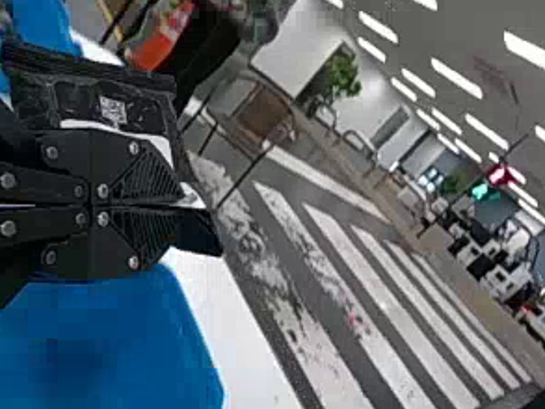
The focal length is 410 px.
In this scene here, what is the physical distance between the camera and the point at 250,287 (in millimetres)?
2149

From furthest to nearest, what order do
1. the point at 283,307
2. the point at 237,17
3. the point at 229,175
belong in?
the point at 229,175
the point at 283,307
the point at 237,17

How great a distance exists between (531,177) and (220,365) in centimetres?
669.7

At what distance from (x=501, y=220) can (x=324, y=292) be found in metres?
4.517

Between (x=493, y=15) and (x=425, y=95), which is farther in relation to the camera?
(x=425, y=95)

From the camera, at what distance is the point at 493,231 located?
595.5cm

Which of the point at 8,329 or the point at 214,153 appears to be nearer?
the point at 8,329

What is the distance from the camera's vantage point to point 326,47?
6076 millimetres

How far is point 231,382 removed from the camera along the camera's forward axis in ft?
1.235

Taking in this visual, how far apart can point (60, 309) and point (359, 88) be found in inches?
246.79

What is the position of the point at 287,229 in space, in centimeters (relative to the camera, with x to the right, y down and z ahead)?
(12.5, 19.7, 318.6)

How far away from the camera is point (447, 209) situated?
6092 mm

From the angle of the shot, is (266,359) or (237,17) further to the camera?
(237,17)

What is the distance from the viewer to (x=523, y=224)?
5.817m

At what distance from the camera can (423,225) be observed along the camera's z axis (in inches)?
244.82

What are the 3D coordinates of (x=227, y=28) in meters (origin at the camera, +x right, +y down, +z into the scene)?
(-0.199, -0.801, 1.854)

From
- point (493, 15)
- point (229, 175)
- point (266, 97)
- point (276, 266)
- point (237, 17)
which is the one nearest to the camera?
point (237, 17)

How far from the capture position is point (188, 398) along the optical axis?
0.252 m

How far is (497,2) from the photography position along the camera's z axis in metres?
3.568

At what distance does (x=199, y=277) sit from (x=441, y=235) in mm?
6353

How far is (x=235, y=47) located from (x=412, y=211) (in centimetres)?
495.6

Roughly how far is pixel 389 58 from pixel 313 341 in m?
5.019

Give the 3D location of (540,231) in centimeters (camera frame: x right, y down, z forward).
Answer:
(403.2, 40.8, 570.9)
